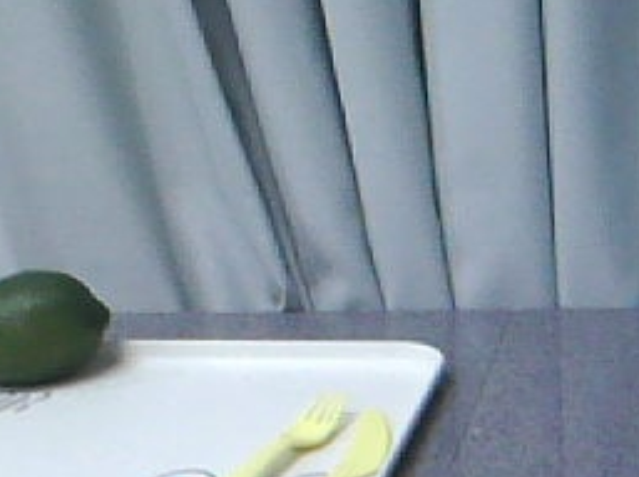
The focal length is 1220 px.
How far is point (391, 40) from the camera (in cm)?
76.6
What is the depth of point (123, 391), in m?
0.718
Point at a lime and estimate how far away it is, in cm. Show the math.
Pixel: (33, 326)
Edge pixels: (29, 272), (29, 383)
Size in pixels = 383 − 272 = 111 px
Real size ≈ 6.6 cm
Distance = focal length × real size ÷ size in pixels = 1220 × 6.6 ÷ 111 = 72.5 cm
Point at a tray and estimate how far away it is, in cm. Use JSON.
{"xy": [65, 473], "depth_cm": 61.8}
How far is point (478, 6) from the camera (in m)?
0.743
